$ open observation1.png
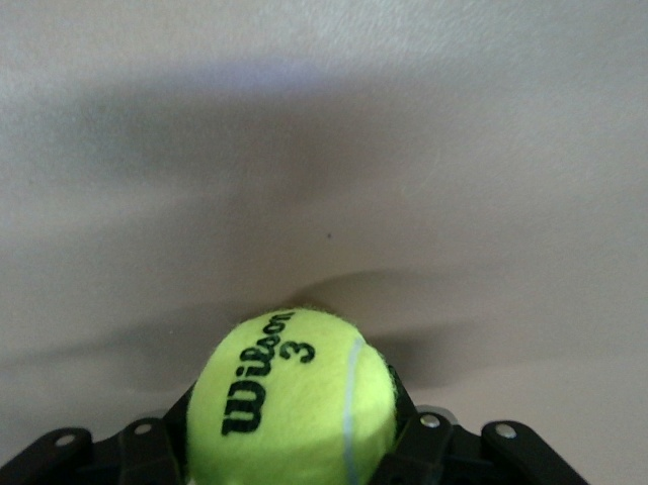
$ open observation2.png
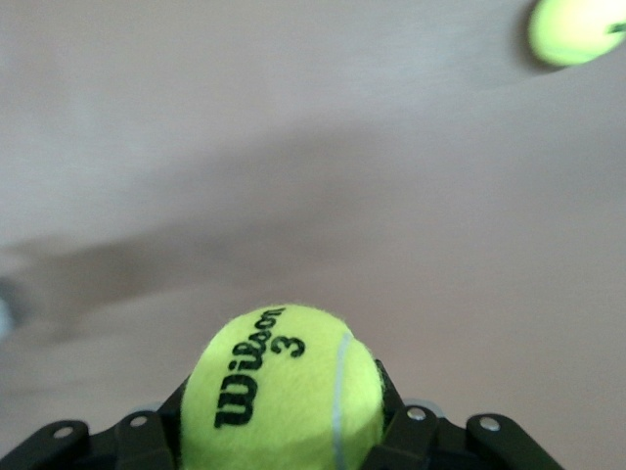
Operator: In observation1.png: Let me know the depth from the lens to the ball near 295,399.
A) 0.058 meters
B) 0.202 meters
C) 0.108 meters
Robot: C) 0.108 meters
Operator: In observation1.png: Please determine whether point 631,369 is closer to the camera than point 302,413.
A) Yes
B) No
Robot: B) No
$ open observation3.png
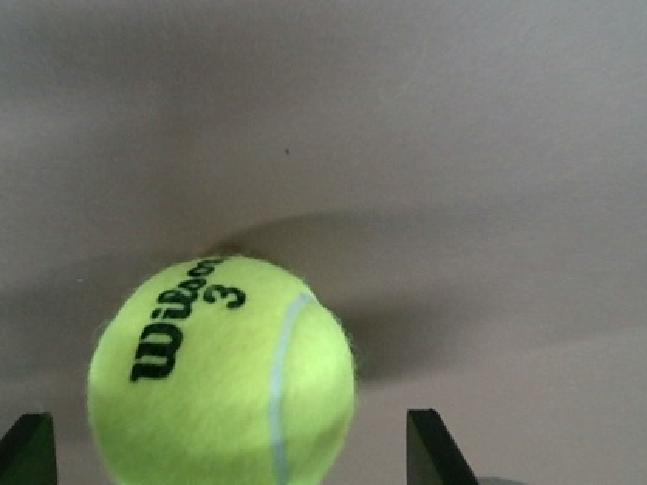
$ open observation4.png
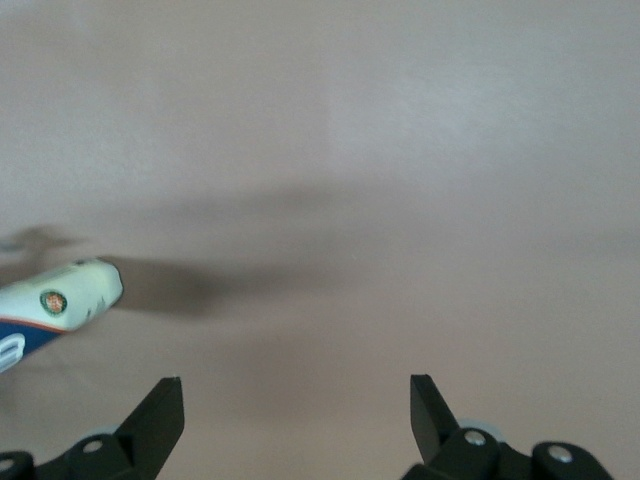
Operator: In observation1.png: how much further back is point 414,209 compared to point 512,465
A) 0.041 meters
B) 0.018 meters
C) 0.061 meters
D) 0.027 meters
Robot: A) 0.041 meters
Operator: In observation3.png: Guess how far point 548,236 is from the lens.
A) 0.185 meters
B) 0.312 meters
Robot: A) 0.185 meters
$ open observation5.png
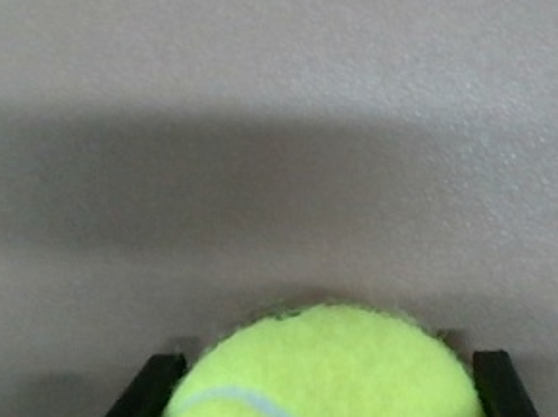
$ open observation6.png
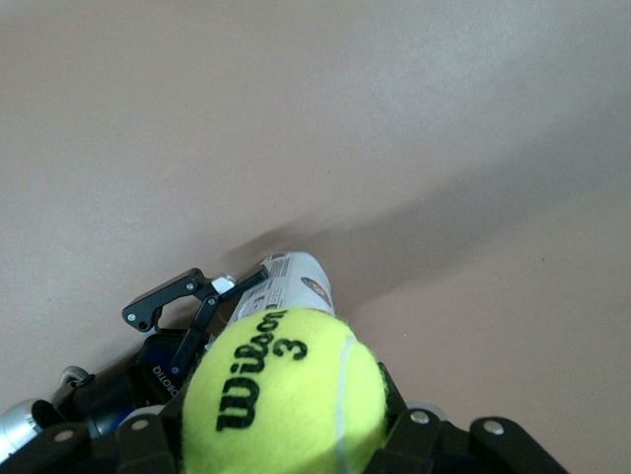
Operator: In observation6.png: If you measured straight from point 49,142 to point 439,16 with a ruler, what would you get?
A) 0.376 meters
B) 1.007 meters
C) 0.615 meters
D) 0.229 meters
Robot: A) 0.376 meters
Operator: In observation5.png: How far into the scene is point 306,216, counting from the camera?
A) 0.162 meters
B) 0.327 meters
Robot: A) 0.162 meters
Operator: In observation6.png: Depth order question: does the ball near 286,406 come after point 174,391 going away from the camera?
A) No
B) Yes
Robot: A) No
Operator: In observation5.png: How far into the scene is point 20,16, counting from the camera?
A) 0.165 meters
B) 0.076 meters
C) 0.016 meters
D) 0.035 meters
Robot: A) 0.165 meters
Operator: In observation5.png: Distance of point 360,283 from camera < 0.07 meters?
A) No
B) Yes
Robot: A) No
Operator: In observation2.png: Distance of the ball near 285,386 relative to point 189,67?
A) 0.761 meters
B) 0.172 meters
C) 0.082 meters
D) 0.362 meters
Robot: D) 0.362 meters
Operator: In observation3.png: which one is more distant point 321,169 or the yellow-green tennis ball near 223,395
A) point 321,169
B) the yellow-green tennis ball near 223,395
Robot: A) point 321,169
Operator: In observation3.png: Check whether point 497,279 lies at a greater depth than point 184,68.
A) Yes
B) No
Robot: A) Yes
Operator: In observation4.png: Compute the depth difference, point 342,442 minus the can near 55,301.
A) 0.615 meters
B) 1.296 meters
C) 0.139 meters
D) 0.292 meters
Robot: C) 0.139 meters
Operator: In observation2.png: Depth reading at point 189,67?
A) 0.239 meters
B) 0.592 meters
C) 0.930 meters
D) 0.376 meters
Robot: D) 0.376 meters
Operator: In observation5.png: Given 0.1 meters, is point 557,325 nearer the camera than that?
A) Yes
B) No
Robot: B) No
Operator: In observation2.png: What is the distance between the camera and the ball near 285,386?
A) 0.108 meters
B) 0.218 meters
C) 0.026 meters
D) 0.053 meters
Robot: A) 0.108 meters
